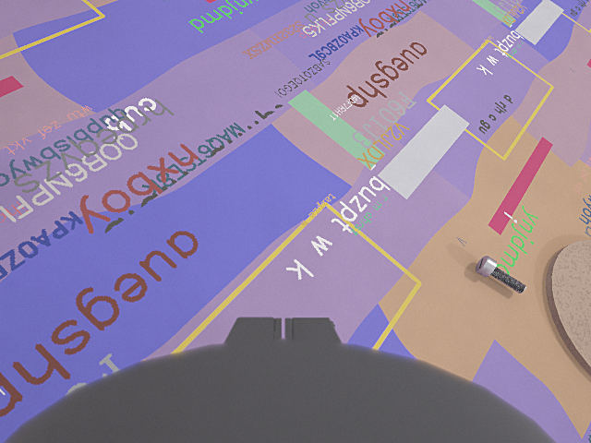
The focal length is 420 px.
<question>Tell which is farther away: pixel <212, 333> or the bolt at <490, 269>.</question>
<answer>the bolt at <490, 269></answer>
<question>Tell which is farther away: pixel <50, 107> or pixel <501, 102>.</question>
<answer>pixel <501, 102></answer>
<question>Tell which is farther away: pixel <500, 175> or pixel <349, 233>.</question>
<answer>pixel <500, 175></answer>
